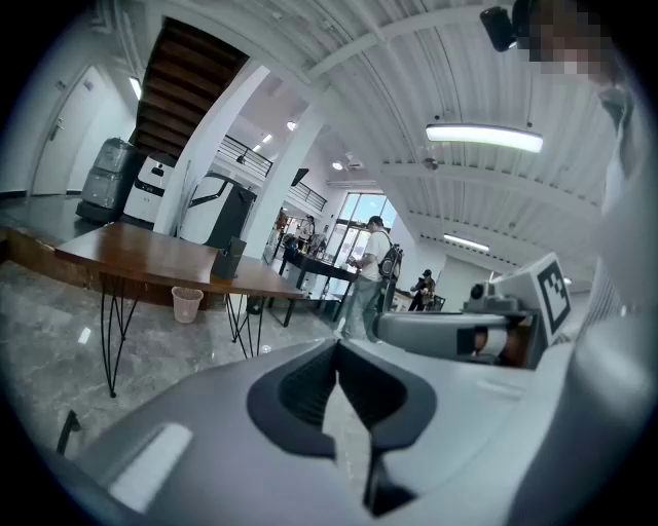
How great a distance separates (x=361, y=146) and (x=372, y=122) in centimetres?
39.4

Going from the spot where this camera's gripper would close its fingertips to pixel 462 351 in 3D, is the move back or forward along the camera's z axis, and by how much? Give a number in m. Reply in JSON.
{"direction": "back", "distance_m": 0.033}

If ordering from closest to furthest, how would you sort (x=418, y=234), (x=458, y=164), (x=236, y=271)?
(x=236, y=271) → (x=458, y=164) → (x=418, y=234)

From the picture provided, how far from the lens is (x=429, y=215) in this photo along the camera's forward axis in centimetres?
343.8

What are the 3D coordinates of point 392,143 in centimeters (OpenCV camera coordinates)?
(89.9, -177.8, 187.1)

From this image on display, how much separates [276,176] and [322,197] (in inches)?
254.51

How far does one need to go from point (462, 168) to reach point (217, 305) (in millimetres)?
3437

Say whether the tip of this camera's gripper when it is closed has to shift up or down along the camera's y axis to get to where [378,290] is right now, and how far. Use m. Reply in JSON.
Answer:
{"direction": "down", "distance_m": 0.288}

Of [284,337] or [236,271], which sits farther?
[284,337]

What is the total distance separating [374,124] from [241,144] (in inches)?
228.35

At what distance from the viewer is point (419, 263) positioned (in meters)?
5.009

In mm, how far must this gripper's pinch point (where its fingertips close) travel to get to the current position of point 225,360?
1268

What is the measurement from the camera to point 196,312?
1.149 meters

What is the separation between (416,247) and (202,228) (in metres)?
5.834

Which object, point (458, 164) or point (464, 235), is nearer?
point (458, 164)

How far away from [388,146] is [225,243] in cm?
262.0

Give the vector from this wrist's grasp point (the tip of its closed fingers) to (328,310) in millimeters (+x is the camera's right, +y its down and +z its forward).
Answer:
(-54, 726, 2362)

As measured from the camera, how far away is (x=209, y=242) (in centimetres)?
143.0

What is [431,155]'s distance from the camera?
1.534 m

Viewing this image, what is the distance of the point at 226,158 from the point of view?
4462 millimetres

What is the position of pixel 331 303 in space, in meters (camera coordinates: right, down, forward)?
(0.005, 0.655, 2.463)

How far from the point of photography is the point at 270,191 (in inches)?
52.97

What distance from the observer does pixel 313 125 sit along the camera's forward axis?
4.401 feet

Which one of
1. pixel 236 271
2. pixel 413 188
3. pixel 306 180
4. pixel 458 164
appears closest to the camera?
pixel 236 271

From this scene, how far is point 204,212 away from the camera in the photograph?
4.357ft

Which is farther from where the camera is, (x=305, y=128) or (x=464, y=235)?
(x=464, y=235)

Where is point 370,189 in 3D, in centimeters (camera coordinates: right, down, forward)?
(178.8, -336.4, 655.7)
